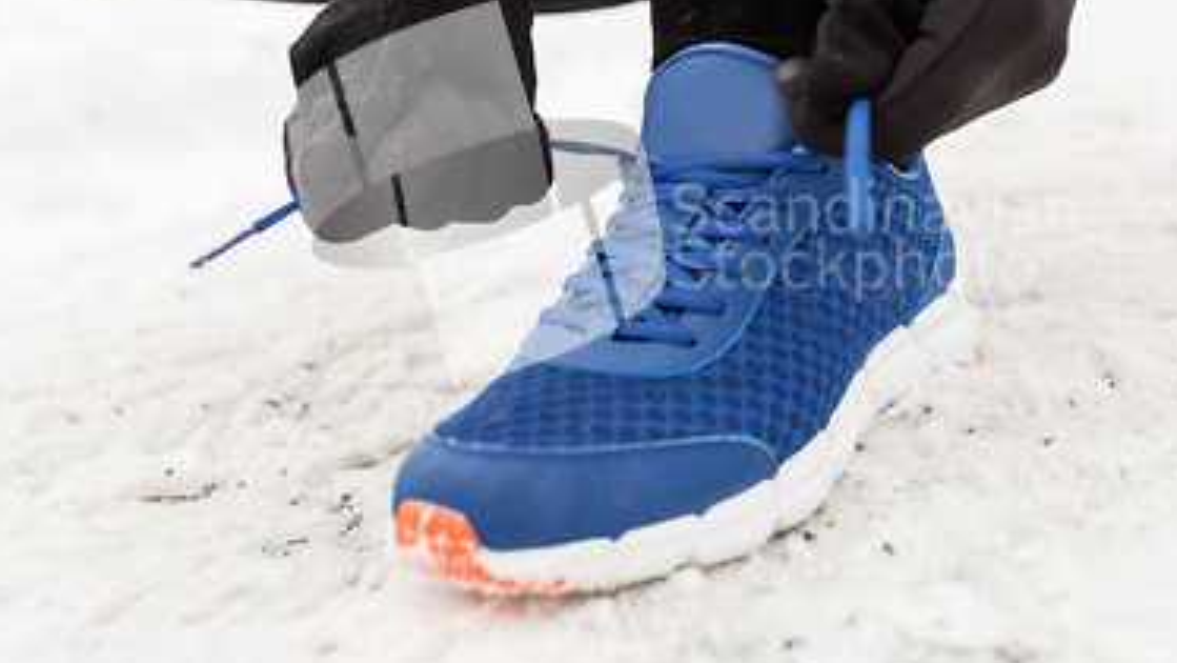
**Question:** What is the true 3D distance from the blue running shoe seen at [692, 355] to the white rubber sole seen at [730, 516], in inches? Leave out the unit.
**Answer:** 3

